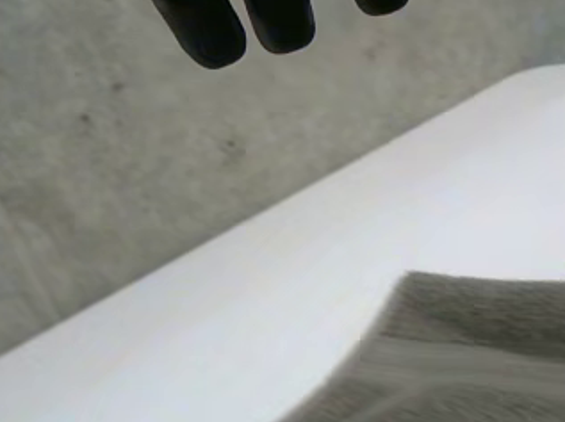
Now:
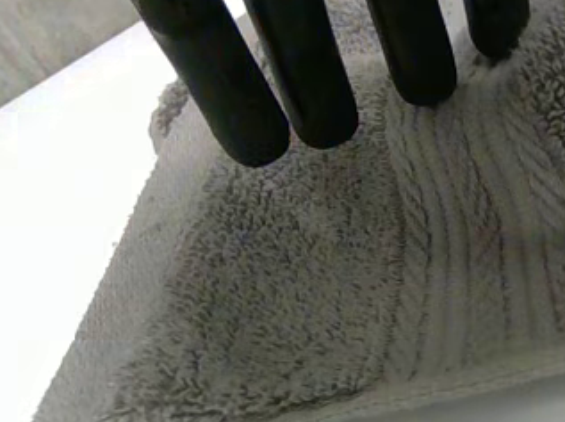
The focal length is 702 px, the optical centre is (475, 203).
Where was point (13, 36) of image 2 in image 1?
[38, 283]
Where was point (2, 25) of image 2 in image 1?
[30, 273]
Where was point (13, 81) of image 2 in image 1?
[28, 324]
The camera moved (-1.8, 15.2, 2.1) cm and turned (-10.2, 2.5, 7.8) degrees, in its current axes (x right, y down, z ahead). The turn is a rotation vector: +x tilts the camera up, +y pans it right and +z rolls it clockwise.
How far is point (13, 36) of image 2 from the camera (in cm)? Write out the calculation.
Match in image 1: (38, 283)
Lens distortion: too large to triangulate
Estimated depth ~ 56.4 cm
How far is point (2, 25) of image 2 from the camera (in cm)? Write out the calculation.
Match in image 1: (30, 273)
Lens distortion: too large to triangulate
Estimated depth ~ 55.8 cm
